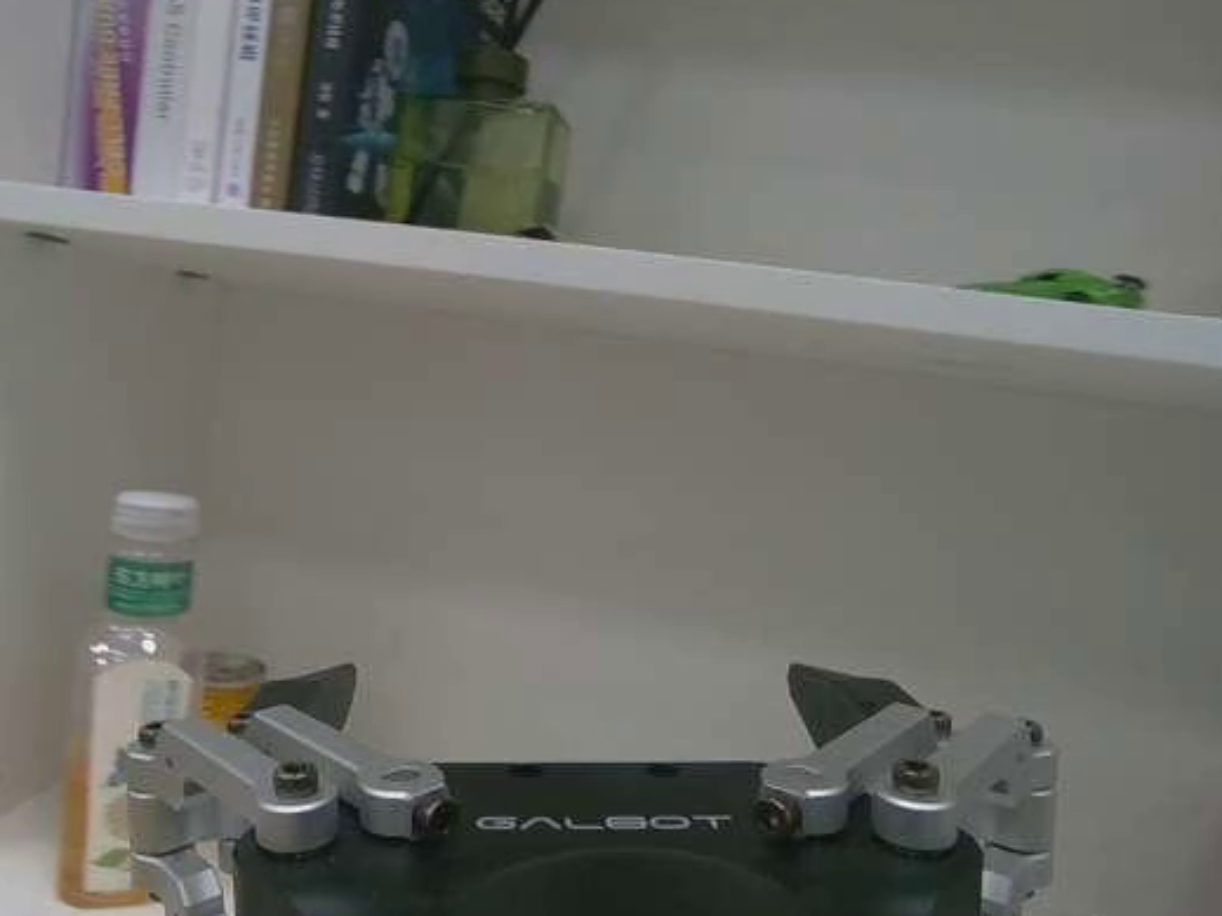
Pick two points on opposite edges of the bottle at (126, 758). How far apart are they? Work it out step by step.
True size ≈ 20.4 cm
Opposite edges: (107, 905), (163, 492)
Apparent size = sqrt((163 - 107)^2 + (905 - 492)^2) = 417 px
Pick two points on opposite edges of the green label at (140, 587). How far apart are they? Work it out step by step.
True size ≈ 3.9 cm
Opposite edges: (107, 587), (191, 587)
Apparent size = 191 - 107 = 84 px
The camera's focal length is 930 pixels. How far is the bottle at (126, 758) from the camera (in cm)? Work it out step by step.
Depth = focal length * true size / apparent size = 930 * 20.4 / 417 = 45.5 cm
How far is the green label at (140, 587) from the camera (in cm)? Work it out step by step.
Depth = focal length * true size / apparent size = 930 * 3.9 / 84 = 43.2 cm
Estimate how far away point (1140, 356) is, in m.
0.34
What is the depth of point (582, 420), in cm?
62.2
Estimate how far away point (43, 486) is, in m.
0.52
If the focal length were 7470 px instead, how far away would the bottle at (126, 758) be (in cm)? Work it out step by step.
Depth = focal length * true size / apparent size = 7470 * 20.4 / 417 = 365.4 cm
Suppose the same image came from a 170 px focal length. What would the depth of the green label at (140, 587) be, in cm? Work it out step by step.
Depth = focal length * true size / apparent size = 170 * 3.9 / 84 = 7.9 cm
